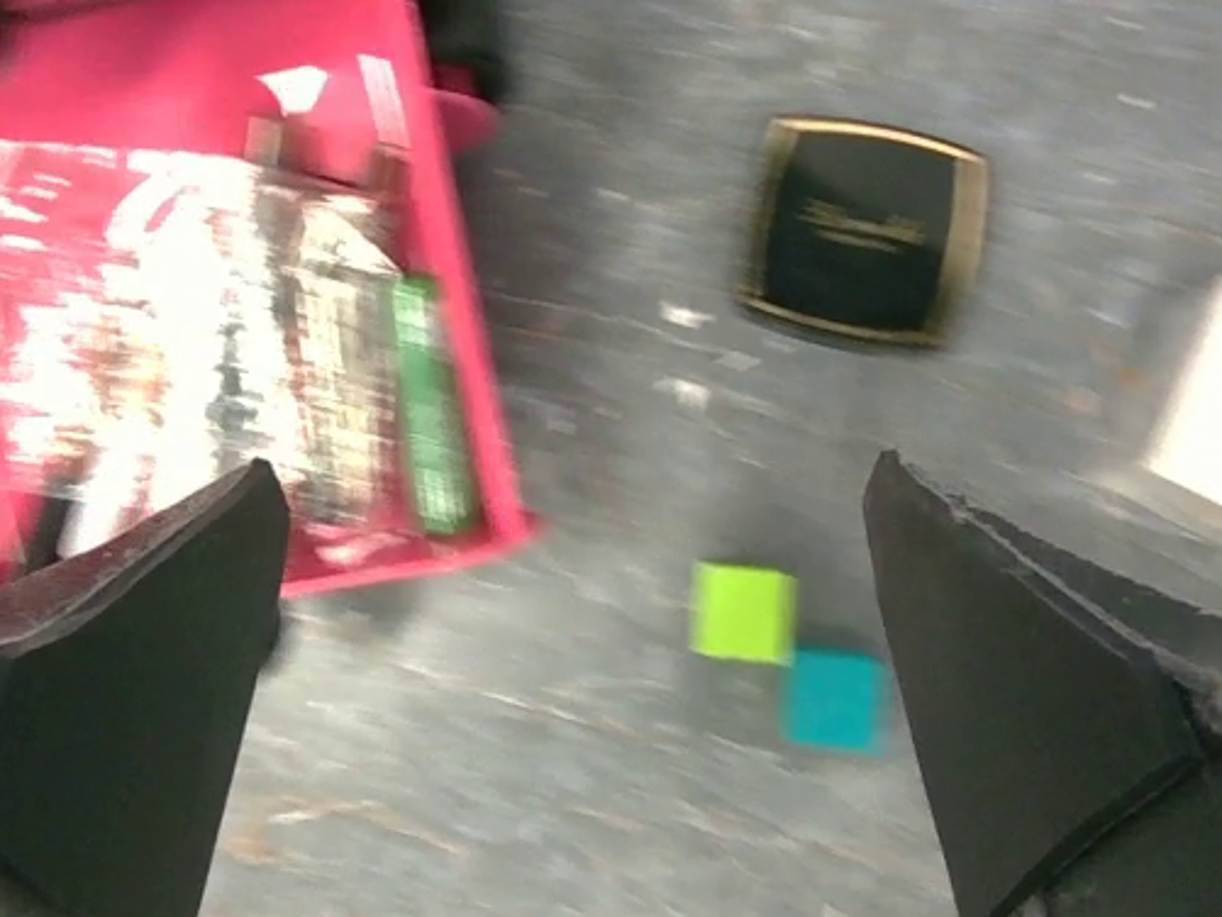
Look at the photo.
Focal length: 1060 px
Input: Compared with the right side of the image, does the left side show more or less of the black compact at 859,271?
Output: less
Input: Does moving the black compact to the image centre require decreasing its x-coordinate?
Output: yes
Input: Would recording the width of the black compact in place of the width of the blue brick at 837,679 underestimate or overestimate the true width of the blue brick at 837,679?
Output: overestimate
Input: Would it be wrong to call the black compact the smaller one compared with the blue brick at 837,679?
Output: yes
